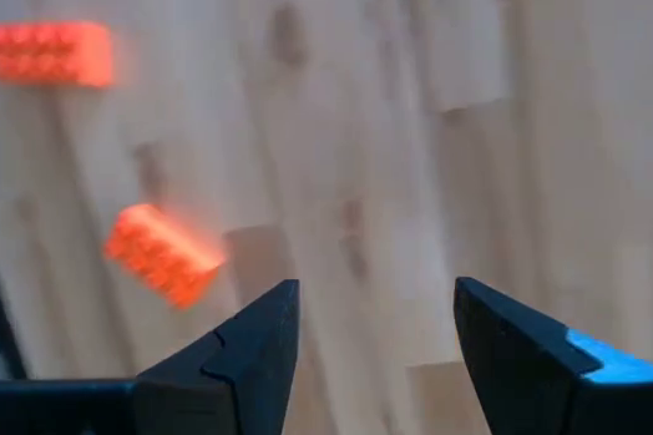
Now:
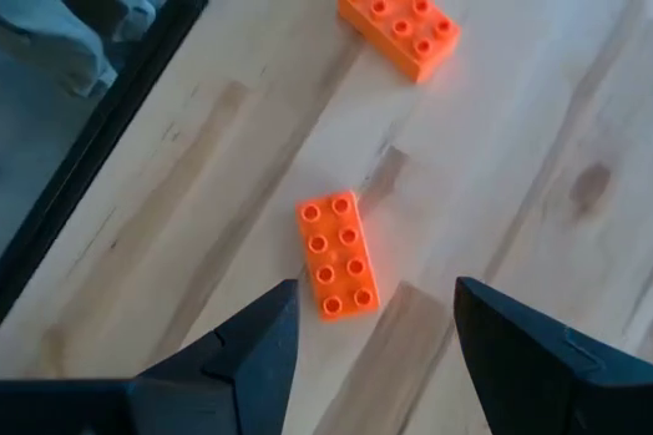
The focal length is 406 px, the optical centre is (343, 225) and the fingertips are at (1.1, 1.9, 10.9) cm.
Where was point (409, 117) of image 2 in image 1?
[126, 114]
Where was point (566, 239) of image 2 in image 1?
[298, 101]
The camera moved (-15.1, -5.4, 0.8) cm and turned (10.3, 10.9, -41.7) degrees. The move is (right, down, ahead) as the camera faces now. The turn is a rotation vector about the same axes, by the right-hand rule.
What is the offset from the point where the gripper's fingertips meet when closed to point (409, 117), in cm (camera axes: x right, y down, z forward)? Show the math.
Match in image 1: (126, 114)
Lens distortion: small
Corrected for the turn = (126, 114) rotated by (-10.3, -10.9, 41.7) degrees = (155, 31)
Disparity in x = 155 - 409 = -254 px
Pixels from centre = 155 - 343 = -188 px
Depth = (focal length * move right - pixels from centre * move ahead) / disparity = (406 * (-15.1) - (-188) * 0.8) / (-254) = (-6130.6 - (-150.4)) / (-254) = -5980.2 / (-254) = 23.5 cm
Right of the camera = (x - centre x) * depth / focal length = (409 - 343) * 23.5 / 406 = 3.8 cm
Down from the camera = (y - centre y) * depth / focal length = (117 - 225) * 23.5 / 406 = -6.3 cm
From the fingertips = (right, down, depth) - fingertips = (3.8, -6.3, 23.5) - (1.1, 1.9, 10.9) = (2.7, -8.2, 12.6) cm
Between the fingers? no
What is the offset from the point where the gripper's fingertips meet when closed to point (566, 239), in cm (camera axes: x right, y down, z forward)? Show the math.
Match in image 1: (298, 101)
Lens distortion: small
Corrected for the turn = (298, 101) rotated by (-10.3, -10.9, 41.7) degrees = (296, 145)
Disparity in x = 296 - 566 = -270 px
Pixels from centre = 296 - 343 = -47 px
Depth = (focal length * move right - pixels from centre * move ahead) / disparity = (406 * (-15.1) - (-47) * 0.8) / (-270) = (-6130.6 - (-37.6)) / (-270) = -6093 / (-270) = 22.6 cm
Right of the camera = (x - centre x) * depth / focal length = (566 - 343) * 22.6 / 406 = 12.4 cm
Down from the camera = (y - centre y) * depth / focal length = (239 - 225) * 22.6 / 406 = 0.8 cm
From the fingertips = (right, down, depth) - fingertips = (12.4, 0.8, 22.6) - (1.1, 1.9, 10.9) = (11.3, -1.1, 11.7) cm
Between the fingers? no
